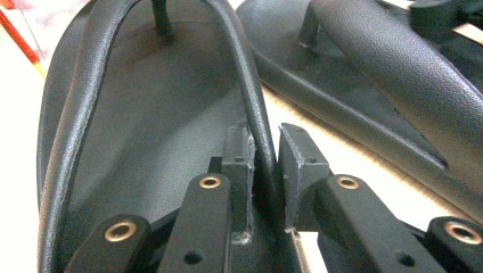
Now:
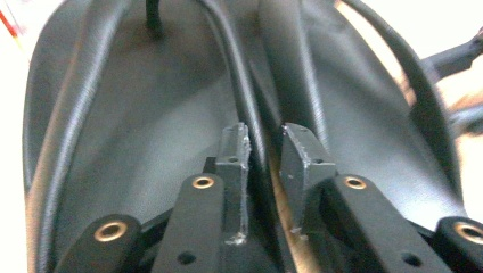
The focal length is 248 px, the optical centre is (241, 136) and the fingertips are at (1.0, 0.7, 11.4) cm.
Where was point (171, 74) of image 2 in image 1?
[182, 79]
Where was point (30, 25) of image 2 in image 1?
[50, 46]
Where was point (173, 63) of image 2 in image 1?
[185, 67]
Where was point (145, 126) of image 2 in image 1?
[158, 135]
